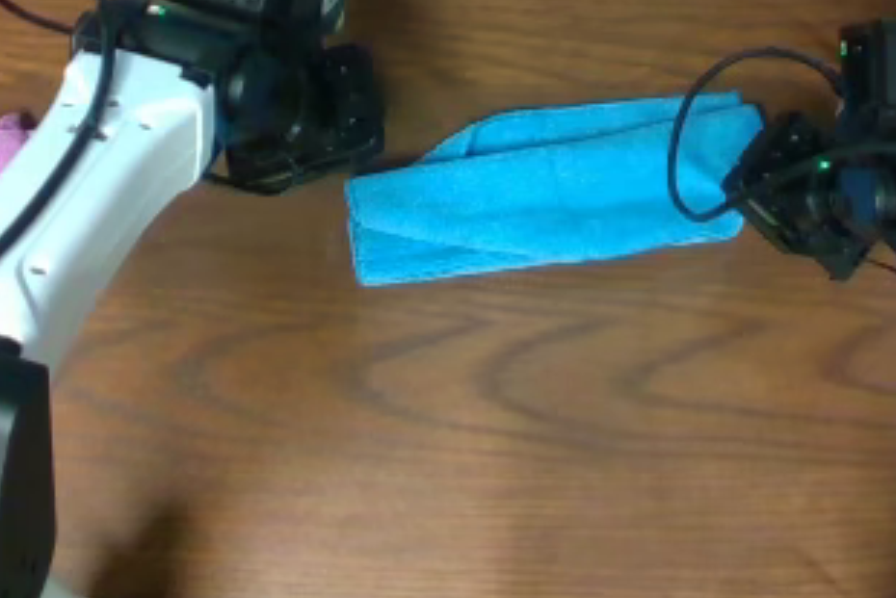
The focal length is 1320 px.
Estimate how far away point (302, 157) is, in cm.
76.3
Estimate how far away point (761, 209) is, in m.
0.83
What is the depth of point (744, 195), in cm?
83.2
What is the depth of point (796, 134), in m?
0.84
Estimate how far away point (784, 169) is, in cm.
83.4
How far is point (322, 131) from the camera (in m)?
0.76
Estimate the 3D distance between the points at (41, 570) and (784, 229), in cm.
50.9
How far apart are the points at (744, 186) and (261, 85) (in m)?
0.33
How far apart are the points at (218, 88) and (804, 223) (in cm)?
39.9
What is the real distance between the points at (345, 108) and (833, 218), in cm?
29.7
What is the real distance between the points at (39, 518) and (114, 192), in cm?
12.7
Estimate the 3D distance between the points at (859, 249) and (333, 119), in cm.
35.1
